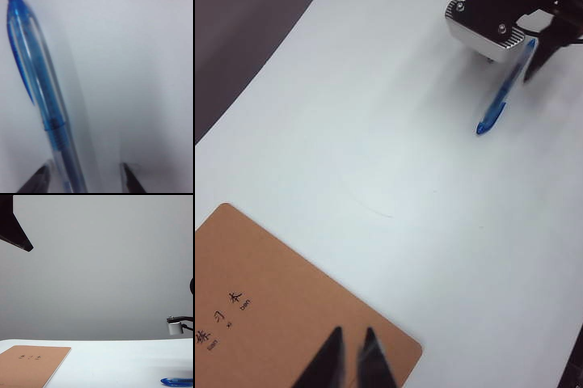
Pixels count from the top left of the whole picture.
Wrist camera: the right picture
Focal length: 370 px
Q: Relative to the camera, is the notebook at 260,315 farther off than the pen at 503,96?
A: no
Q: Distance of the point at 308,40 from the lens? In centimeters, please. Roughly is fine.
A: approximately 48 cm
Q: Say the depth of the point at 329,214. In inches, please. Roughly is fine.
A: approximately 15 in
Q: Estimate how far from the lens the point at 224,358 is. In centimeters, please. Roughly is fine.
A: approximately 33 cm
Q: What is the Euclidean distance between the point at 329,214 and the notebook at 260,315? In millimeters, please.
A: approximately 116 mm
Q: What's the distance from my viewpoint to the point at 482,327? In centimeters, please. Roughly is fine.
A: approximately 33 cm
